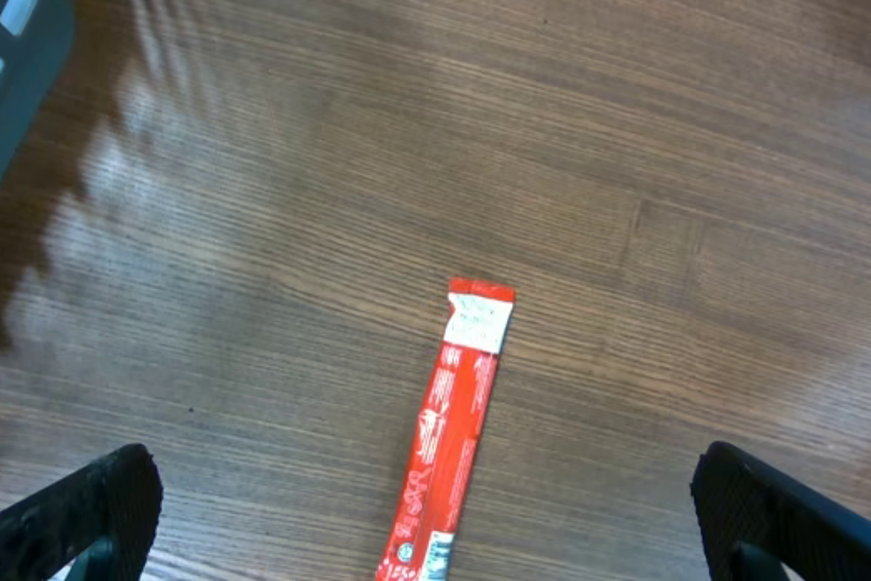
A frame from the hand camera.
Operator: How far must the end effector travel sideways and vertically to aim directly at the red stick packet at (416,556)? Report lengths in m. Reply in plain English.
Robot: Translate 0.005 m left and 0.142 m down.
